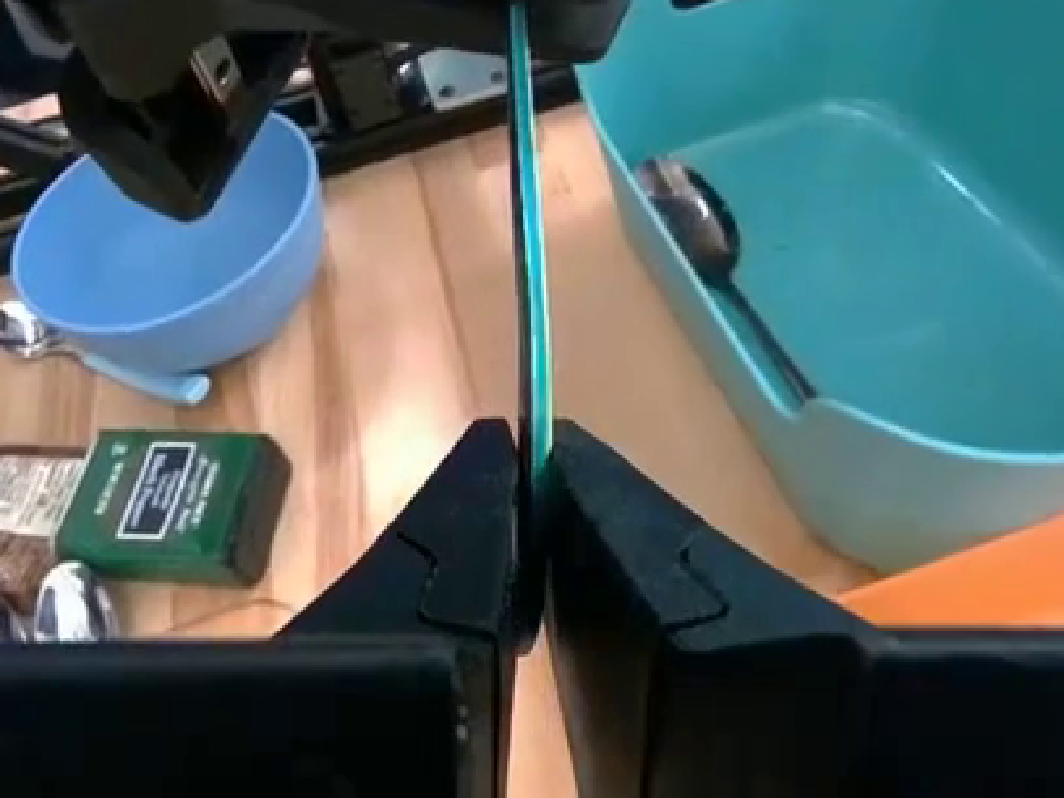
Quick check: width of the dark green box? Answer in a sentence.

Edge to edge, the dark green box spans 2.4 inches.

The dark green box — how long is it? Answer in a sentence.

Taking its longest dimension, the dark green box measures about 3.4 inches.

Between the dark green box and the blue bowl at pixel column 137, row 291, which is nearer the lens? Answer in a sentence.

Between the blue bowl at pixel column 137, row 291 and the dark green box, the one that comes first in depth is the dark green box.

